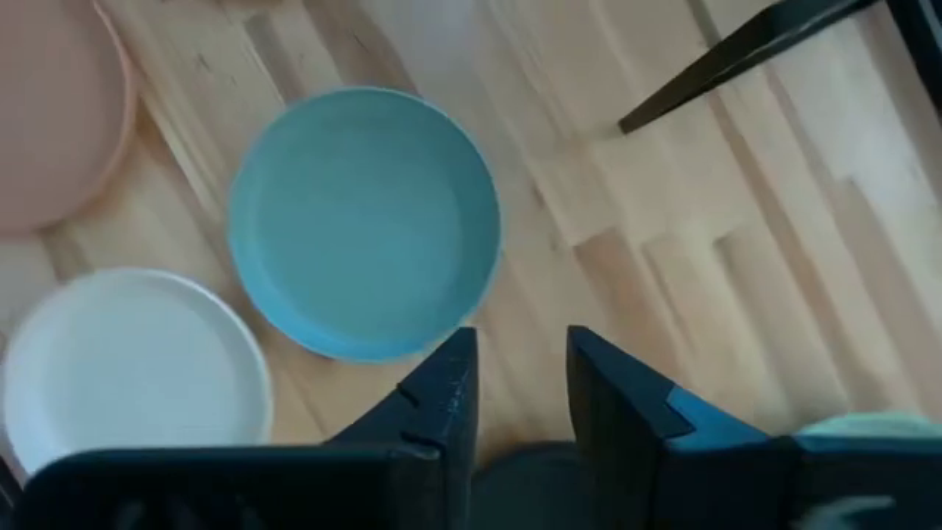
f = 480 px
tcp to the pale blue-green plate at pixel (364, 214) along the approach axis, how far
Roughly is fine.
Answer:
0.24 m
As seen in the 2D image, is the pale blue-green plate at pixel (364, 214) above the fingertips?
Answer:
yes
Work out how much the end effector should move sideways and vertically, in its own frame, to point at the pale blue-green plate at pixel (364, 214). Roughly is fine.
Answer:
0.09 m to the left, 0.03 m down
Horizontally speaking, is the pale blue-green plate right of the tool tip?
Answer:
no
